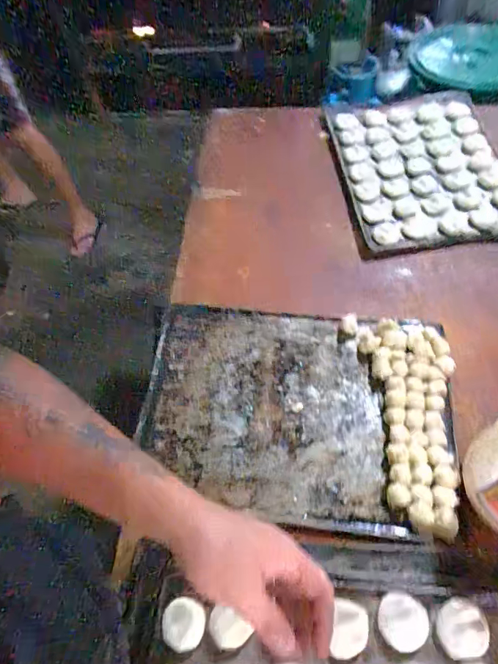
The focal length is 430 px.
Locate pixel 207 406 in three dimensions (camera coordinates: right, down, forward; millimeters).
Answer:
(-61, 112, 626)

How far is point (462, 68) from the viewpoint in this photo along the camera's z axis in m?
1.76

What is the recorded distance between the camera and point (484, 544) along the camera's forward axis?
18.55 inches

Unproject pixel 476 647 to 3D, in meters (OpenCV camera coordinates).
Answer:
(0.228, 0.317, 0.402)

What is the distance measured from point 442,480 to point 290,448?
0.653 ft

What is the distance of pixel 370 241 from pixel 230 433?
425mm

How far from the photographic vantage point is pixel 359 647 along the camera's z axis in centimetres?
40.1

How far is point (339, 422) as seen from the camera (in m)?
0.60

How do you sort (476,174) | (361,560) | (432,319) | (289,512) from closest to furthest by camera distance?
(361,560), (289,512), (432,319), (476,174)

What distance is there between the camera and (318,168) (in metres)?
0.98

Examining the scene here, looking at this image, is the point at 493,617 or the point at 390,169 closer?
the point at 493,617

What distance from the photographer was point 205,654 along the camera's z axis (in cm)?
41.2

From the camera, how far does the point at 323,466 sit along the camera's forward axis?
569 mm

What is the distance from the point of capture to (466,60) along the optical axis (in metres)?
1.74

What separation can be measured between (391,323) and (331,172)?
0.46 meters

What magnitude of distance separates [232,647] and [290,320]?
0.46 meters

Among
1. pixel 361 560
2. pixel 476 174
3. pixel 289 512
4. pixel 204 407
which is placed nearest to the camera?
pixel 361 560

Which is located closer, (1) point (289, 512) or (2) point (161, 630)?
(2) point (161, 630)

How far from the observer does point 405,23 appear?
1.82 meters

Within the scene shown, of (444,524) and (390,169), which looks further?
(390,169)

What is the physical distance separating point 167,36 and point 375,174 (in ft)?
2.24

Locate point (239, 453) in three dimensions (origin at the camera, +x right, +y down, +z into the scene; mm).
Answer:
(-13, 172, 587)

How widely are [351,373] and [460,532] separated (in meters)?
0.25
